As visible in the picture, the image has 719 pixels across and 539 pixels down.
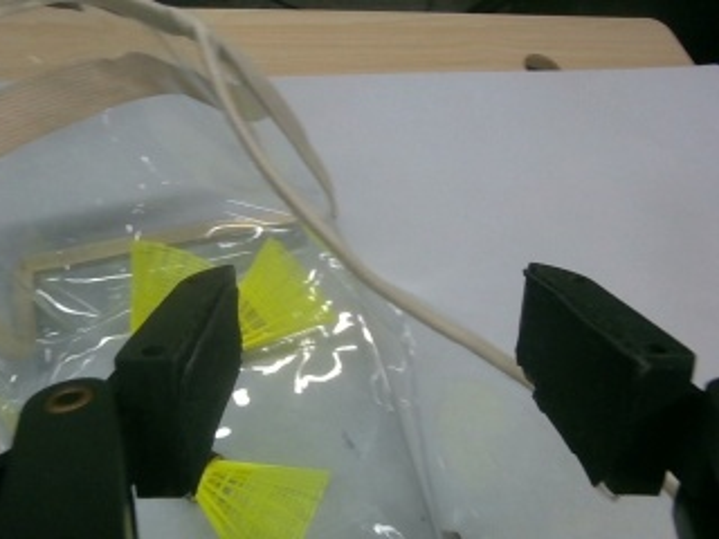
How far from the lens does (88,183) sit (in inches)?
12.05

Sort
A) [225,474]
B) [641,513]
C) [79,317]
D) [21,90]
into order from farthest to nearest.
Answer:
[641,513], [79,317], [225,474], [21,90]

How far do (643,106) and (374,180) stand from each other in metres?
0.34

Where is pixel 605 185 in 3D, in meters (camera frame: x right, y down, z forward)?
(0.228, -0.078, 0.464)

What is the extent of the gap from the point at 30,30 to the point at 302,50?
216 millimetres

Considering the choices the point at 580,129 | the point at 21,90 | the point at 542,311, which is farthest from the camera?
the point at 580,129

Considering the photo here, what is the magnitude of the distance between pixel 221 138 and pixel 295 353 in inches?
6.63

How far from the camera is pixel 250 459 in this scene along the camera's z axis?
0.893 ft

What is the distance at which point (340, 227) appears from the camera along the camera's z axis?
354 millimetres

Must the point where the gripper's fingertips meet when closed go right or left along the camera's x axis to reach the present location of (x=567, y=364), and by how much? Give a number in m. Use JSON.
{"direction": "right", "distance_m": 0.031}

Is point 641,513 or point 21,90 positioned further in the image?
point 641,513

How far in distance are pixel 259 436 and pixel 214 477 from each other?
4.0cm

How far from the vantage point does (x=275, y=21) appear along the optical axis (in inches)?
17.48

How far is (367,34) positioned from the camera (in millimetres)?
476

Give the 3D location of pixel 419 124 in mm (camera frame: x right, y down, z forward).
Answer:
(50, -124, 420)

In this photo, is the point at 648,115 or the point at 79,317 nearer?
the point at 79,317

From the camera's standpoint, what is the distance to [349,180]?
374mm

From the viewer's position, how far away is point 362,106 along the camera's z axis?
408 millimetres

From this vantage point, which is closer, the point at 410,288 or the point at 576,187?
the point at 410,288

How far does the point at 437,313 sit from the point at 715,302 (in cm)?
28.1

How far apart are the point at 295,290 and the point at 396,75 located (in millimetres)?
242

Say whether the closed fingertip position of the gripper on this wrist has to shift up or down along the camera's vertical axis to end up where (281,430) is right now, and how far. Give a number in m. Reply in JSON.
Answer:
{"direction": "down", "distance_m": 0.088}

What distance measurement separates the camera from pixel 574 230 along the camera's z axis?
42.8 cm

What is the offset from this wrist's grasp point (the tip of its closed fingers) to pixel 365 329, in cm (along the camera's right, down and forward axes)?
(-0.1, 3.3, 21.5)

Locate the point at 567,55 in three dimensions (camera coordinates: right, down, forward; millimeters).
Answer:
(238, -247, 570)

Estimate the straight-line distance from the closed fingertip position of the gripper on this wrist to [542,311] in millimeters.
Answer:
36

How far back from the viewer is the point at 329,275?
0.34 m
